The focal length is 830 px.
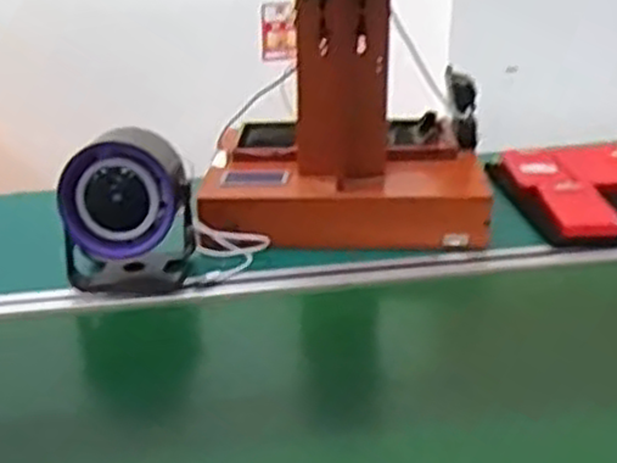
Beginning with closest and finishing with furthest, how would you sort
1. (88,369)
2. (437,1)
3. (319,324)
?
(88,369)
(319,324)
(437,1)

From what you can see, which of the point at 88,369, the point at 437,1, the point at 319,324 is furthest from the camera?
the point at 437,1

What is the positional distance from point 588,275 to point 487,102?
101.7cm

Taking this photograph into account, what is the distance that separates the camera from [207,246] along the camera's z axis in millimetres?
928

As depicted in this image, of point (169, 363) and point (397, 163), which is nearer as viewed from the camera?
point (169, 363)

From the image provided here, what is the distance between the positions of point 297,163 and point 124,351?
0.29 metres

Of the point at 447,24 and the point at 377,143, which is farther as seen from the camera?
the point at 447,24

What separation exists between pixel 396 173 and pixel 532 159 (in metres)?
0.20

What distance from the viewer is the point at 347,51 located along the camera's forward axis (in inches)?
34.87

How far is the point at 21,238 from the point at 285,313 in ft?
1.21

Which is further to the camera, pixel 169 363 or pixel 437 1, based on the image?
pixel 437 1

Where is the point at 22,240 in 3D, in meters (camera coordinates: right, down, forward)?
(-0.366, 0.011, 1.029)

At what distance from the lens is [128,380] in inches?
33.65

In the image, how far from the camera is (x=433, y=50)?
1.92m

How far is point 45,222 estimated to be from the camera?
1053 millimetres

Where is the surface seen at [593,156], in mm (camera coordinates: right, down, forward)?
(341, -89, 1059)

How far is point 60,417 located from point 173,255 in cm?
20.6

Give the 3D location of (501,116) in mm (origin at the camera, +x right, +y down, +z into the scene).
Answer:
(429, -257, 1945)

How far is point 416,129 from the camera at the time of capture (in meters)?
1.05

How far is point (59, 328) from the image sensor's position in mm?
861

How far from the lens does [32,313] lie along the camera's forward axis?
859mm

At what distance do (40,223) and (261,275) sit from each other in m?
0.35

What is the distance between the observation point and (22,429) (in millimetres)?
813
